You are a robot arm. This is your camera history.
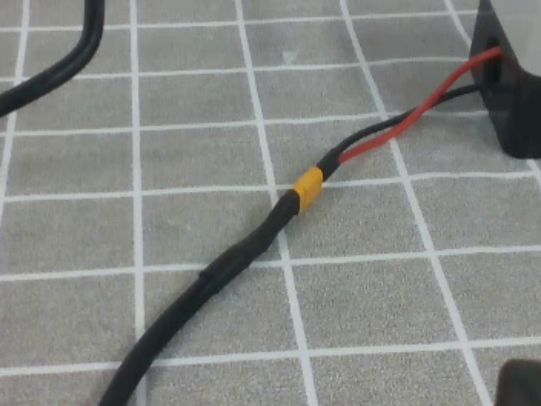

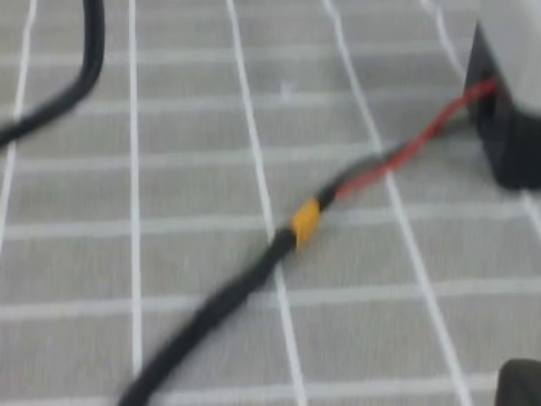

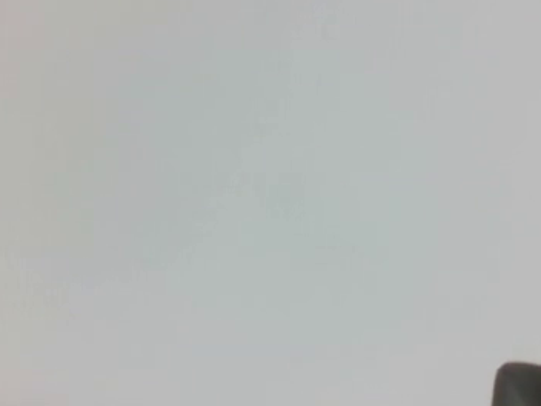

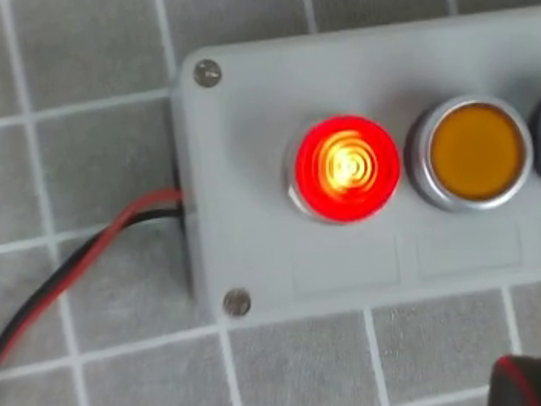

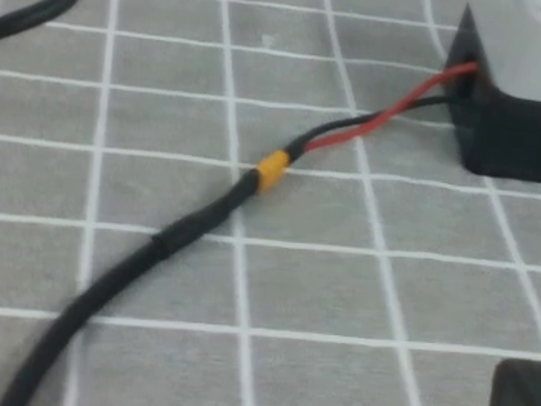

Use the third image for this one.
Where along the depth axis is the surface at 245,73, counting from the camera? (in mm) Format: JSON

{"value_mm": 747}

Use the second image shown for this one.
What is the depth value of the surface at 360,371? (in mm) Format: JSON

{"value_mm": 284}

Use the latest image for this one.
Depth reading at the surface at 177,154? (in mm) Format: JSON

{"value_mm": 329}

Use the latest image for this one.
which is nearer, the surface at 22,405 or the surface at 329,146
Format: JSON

{"value": "surface at 22,405"}

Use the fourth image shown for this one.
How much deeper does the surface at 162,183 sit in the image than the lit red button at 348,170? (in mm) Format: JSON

{"value_mm": 75}

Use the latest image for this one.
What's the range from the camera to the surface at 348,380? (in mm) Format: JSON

{"value_mm": 266}

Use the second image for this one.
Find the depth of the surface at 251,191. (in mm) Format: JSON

{"value_mm": 350}

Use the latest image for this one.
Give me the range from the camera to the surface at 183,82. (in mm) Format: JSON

{"value_mm": 363}

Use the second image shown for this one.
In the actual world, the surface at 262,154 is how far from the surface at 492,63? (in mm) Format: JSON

{"value_mm": 93}

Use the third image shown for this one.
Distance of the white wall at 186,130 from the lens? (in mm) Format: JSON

{"value_mm": 757}

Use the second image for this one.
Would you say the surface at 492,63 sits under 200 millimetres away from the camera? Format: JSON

{"value": false}

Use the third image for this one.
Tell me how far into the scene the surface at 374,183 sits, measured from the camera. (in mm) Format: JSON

{"value_mm": 792}

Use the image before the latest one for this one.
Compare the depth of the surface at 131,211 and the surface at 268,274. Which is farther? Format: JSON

{"value": "surface at 131,211"}

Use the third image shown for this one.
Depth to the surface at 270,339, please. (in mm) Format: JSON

{"value_mm": 835}

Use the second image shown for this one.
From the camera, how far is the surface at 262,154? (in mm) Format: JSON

{"value_mm": 368}

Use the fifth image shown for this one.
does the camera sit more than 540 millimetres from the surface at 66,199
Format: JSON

{"value": false}

